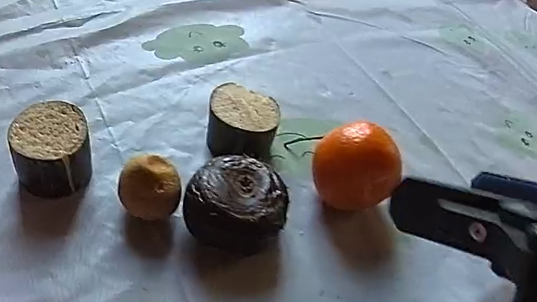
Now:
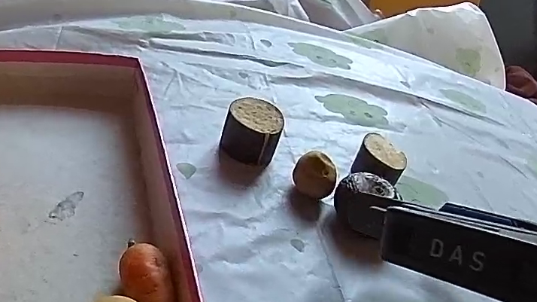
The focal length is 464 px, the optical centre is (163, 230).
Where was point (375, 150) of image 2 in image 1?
[230, 112]
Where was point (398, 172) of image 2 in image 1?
[270, 133]
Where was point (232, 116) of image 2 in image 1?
[13, 145]
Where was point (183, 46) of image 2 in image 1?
out of view
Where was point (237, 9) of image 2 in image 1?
out of view
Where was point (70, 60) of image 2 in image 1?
out of view
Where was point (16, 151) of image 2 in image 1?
out of view
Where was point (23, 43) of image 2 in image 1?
out of view
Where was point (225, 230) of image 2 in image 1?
out of view
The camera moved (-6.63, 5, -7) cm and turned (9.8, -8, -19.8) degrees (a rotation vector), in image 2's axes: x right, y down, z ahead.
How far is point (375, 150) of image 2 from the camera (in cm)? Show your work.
Match in image 1: (230, 112)
Lens distortion: too large to triangulate
Estimated depth ≈ 26.7 cm
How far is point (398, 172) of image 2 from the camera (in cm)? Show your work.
Match in image 1: (270, 133)
Lens distortion: too large to triangulate
Estimated depth ≈ 26.3 cm
